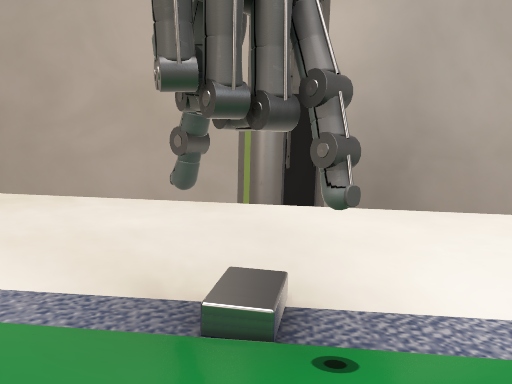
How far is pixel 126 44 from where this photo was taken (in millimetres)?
1796

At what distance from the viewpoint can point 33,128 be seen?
6.200 ft

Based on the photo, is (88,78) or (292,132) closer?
(292,132)

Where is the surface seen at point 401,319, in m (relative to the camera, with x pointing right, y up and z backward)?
(0.087, -0.076, -0.252)

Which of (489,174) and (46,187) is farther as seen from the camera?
(46,187)

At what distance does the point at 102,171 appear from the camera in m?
1.90

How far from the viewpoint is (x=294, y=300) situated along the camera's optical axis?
29.0 centimetres

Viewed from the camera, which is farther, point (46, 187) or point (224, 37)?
point (46, 187)

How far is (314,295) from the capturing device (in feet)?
0.98

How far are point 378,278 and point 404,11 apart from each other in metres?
1.64

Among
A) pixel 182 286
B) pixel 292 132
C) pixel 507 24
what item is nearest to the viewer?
pixel 182 286

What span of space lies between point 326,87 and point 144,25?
178.8 centimetres

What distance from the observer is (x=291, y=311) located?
0.26m

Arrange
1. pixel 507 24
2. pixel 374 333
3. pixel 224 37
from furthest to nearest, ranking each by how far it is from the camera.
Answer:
1. pixel 507 24
2. pixel 374 333
3. pixel 224 37

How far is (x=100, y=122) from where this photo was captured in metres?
1.86

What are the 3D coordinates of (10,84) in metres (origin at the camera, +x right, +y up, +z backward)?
(-1.086, 0.476, -1.866)

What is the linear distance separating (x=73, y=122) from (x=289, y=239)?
1.70 m

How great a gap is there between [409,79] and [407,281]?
1578mm

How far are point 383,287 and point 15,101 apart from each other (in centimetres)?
200.4

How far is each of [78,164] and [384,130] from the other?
135.1 cm

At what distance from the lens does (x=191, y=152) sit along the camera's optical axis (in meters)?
0.29

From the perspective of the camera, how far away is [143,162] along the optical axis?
187.4 centimetres

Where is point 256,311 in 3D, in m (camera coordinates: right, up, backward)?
(0.000, -0.061, -0.216)
